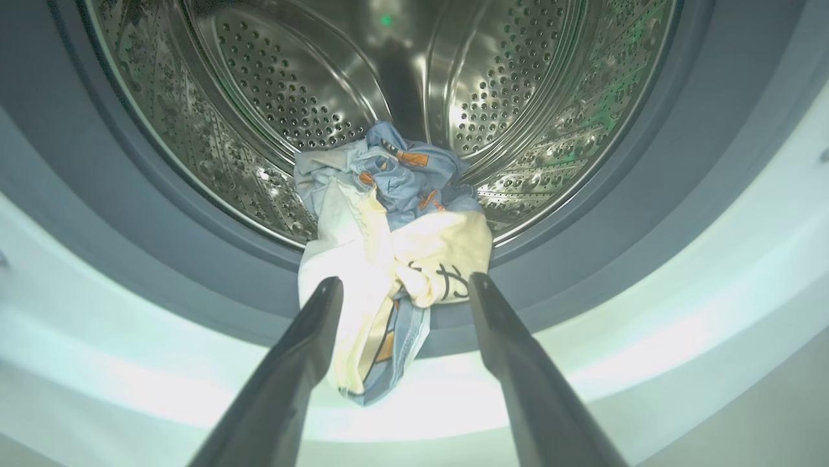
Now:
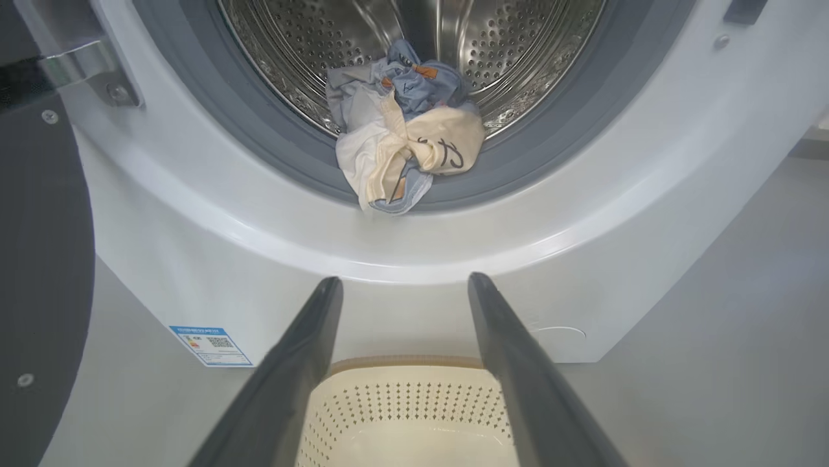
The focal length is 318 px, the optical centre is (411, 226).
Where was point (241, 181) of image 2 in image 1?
[163, 341]
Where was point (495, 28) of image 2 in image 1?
[487, 90]
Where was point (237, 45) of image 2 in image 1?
[153, 161]
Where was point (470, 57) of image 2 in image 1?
[460, 120]
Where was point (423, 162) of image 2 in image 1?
[418, 297]
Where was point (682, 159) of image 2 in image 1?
[757, 289]
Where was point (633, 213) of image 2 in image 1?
[692, 349]
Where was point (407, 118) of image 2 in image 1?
[393, 224]
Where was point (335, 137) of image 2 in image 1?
[301, 251]
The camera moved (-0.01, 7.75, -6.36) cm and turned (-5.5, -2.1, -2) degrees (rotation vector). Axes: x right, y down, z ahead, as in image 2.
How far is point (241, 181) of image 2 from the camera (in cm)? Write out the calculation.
Same point in image 1: (163, 341)
Lens distortion: small
Corrected for the turn = (163, 341) rotated by (5.5, 2.1, 2) degrees = (185, 297)
Shift in y = 297 - 181 = 116 px
Pixels from centre = 297 - 226 = 71 px
Depth = (focal length · move down - pixels from centre · move ahead) / shift = (318 · 7.75 - 71 · (-6.36)) / 116 = (2464.5 - (-451.56)) / 116 = 2916.06 / 116 = 25.1 cm
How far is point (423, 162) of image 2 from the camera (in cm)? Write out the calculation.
Same point in image 1: (418, 297)
Lens distortion: small
Corrected for the turn = (418, 297) rotated by (5.5, 2.1, 2) degrees = (428, 266)
Shift in y = 266 - 162 = 104 px
Pixels from centre = 266 - 226 = 40 px
Depth = (focal length · move down - pixels from centre · move ahead) / shift = (318 · 7.75 - 40 · (-6.36)) / 104 = (2464.5 - (-254.4)) / 104 = 2718.9 / 104 = 26.1 cm
